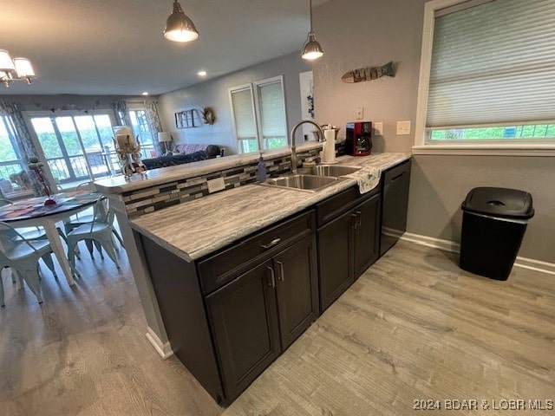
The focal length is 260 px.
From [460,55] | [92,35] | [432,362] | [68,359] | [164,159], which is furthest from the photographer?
[164,159]

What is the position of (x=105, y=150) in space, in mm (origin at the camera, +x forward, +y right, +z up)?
(7656, -5081, 1702)

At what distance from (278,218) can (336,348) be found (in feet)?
3.02

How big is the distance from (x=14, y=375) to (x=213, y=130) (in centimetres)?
613

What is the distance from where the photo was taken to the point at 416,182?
2574 millimetres

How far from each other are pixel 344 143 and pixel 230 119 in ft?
13.9

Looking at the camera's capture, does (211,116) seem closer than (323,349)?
No

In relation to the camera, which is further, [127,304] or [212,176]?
[127,304]

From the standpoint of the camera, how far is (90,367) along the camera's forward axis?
5.32 ft

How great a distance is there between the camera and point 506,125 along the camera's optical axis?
205 cm

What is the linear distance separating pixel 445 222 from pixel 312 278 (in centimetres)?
168

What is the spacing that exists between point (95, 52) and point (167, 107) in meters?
4.78

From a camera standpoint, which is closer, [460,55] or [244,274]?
[244,274]

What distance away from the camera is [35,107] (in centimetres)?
643

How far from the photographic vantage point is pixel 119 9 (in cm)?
238

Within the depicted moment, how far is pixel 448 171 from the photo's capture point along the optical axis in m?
2.36

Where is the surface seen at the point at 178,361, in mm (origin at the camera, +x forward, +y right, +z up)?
(1594, -610, -946)

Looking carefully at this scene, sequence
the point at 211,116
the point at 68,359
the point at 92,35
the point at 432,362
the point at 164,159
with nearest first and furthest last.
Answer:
the point at 432,362 < the point at 68,359 < the point at 92,35 < the point at 164,159 < the point at 211,116

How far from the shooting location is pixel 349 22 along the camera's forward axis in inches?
98.6

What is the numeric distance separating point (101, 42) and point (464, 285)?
15.2 feet

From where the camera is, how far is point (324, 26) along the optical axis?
2.67 m

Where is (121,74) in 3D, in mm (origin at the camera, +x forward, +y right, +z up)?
(5000, -3001, 2566)

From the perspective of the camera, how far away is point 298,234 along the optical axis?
56.7 inches
